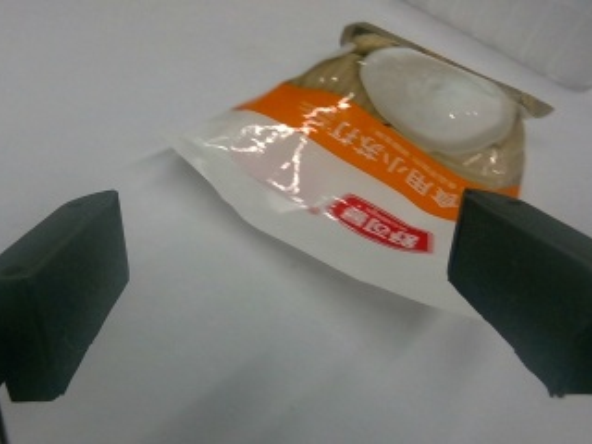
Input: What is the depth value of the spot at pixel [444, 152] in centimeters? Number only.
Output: 25.2
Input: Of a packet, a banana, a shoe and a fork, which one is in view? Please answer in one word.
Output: Packet
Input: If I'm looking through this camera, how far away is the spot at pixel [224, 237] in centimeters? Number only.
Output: 17.8
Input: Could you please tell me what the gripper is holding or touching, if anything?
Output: The gripper does not appear to be holding anything; its jaws are open.
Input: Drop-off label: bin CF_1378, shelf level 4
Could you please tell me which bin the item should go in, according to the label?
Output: Bin CF_1378
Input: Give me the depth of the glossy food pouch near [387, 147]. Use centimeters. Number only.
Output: 23.7
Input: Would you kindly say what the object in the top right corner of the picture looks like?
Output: A translucent, whitish plastic object
